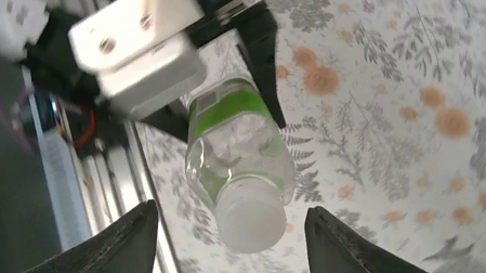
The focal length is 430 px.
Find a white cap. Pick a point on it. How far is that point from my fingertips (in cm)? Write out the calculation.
Where the fingertips would meet: pixel (230, 213), depth ≈ 14.9 cm
White cap: pixel (249, 211), depth ≈ 19.4 cm
Forward = object depth - fingertip depth = 19.4 - 14.9 = 4.5 cm
Right of the fingertips ≈ 0.8 cm
Down from the fingertips ≈ 0.5 cm
Straight-line distance = √(forward² + right² + down²) = √(4.5² + 0.8² + 0.5²) = 4.6 cm
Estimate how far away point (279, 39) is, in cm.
59.7
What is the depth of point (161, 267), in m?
0.514
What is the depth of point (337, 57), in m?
0.578
